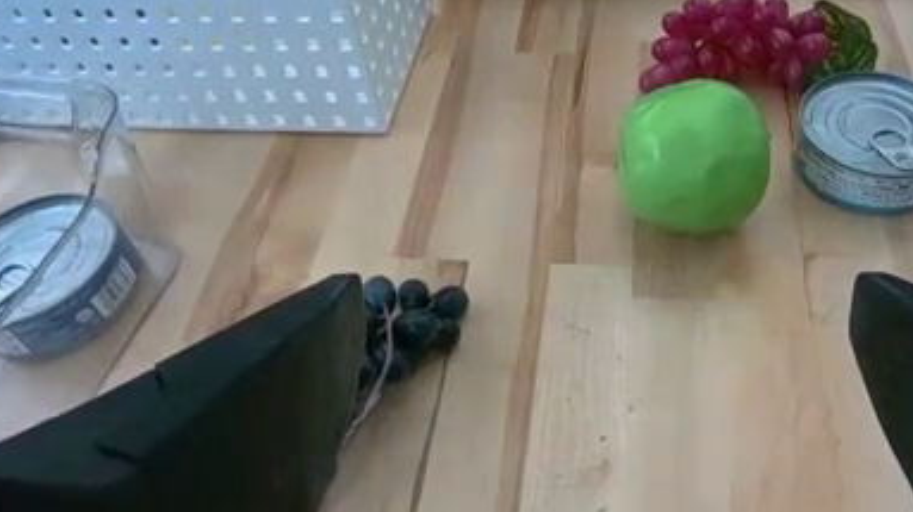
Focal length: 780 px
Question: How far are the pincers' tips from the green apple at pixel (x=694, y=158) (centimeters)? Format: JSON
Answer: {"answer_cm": 27.2}

